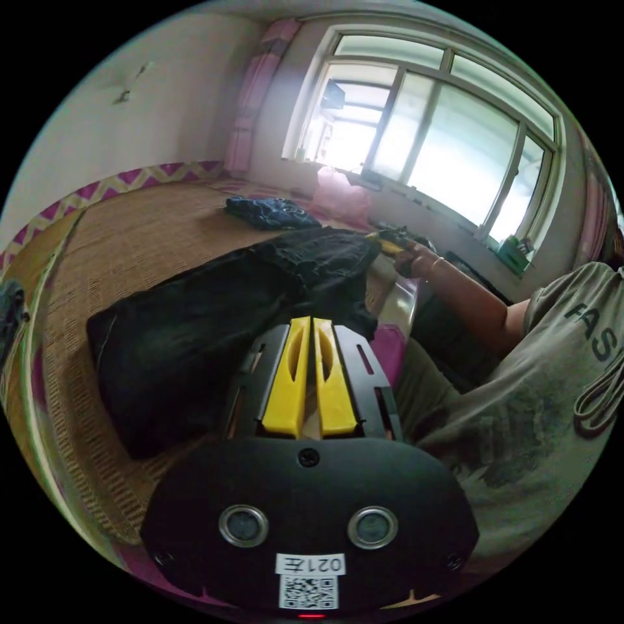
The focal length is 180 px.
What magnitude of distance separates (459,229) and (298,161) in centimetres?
165.0

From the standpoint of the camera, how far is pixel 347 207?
3.594 ft

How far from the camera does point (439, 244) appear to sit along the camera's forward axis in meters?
1.373

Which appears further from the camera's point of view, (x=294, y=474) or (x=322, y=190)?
(x=322, y=190)

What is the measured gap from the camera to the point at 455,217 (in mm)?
1201

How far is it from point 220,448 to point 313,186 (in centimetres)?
193.9

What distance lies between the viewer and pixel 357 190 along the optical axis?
1.050m

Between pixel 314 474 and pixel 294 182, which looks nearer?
pixel 314 474

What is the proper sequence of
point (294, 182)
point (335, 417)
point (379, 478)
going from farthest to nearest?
point (294, 182) > point (335, 417) > point (379, 478)

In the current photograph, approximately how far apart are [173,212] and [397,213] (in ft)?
5.354

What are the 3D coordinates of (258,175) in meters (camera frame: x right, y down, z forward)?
(-0.650, -1.579, 1.638)

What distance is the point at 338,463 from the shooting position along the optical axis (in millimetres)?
45

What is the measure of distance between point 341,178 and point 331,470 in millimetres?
1433

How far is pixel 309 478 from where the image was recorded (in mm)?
41

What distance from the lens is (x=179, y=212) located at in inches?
23.09

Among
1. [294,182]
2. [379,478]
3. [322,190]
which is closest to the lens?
[379,478]

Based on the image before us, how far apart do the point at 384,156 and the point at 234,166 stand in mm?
1616

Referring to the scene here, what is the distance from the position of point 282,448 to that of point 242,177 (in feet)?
8.202

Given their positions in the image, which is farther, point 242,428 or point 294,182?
point 294,182

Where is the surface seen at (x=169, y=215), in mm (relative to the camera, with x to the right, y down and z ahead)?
(-605, -416, 541)

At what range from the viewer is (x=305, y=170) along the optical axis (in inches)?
57.41

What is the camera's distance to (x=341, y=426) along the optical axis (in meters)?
0.061

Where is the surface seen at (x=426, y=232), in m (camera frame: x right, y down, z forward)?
(0.978, -0.751, 1.368)
